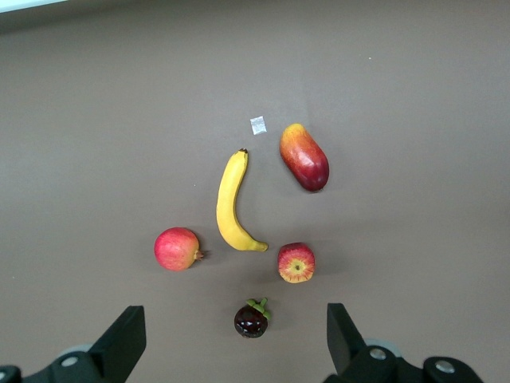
<question>A crop window starts centred on the image; to bring it closer to the pinkish-red round fruit at (176, 246), should it slide left or right?</question>
<answer>left</answer>
<question>In a top-to-bottom list of what's in the photo, would the oblong red-and-yellow fruit at (304, 155) be placed ahead of the pinkish-red round fruit at (176, 246)?</question>
<answer>yes</answer>
<question>Cutting the photo along a vertical line between the pinkish-red round fruit at (176, 246) and the oblong red-and-yellow fruit at (304, 155), which half, left or right, would the pinkish-red round fruit at (176, 246) end up in?</question>
<answer>left</answer>
